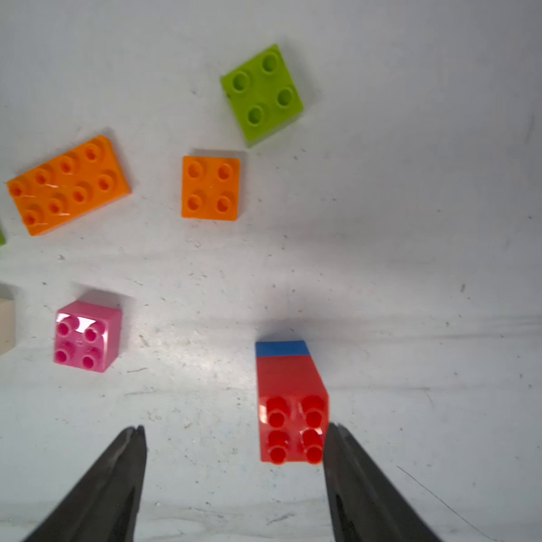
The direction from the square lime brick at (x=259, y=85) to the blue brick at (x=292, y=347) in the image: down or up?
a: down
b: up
a
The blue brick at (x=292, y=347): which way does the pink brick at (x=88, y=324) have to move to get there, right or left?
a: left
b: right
b
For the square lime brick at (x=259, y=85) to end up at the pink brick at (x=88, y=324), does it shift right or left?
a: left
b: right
a
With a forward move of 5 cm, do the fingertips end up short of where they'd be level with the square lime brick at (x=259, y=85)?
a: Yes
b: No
a
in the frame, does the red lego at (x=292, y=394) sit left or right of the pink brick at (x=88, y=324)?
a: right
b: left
a
